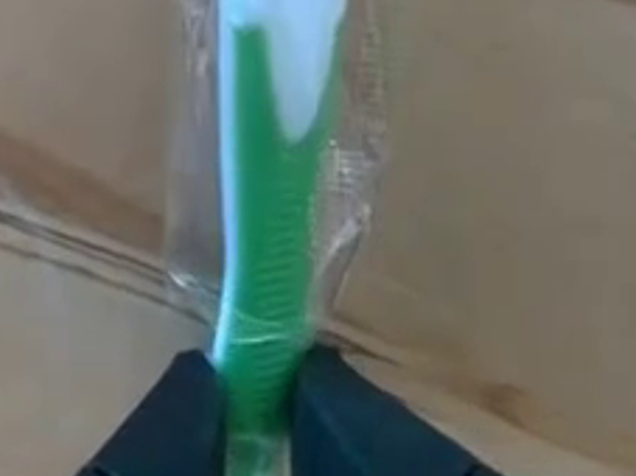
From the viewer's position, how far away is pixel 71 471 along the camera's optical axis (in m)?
0.120

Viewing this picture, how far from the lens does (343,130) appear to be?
10.0 cm

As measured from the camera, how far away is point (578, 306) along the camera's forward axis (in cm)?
10.7

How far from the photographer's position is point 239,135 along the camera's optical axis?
0.094 metres

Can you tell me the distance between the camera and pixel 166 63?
0.320ft

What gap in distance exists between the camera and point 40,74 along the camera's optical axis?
98 mm

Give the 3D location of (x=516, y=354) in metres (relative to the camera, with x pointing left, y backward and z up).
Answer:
(-0.022, -0.110, -0.013)

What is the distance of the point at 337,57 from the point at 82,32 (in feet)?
0.091

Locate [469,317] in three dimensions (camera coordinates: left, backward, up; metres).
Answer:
(-0.017, -0.108, -0.009)

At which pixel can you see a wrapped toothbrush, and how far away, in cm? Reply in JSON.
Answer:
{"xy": [264, 144], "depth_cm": 9.4}

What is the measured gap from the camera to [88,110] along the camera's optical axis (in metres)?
0.100

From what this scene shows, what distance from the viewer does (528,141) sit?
10.0 centimetres

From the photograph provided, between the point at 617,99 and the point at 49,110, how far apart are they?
61mm

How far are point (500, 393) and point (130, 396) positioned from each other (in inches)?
1.79

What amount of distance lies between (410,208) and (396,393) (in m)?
0.024
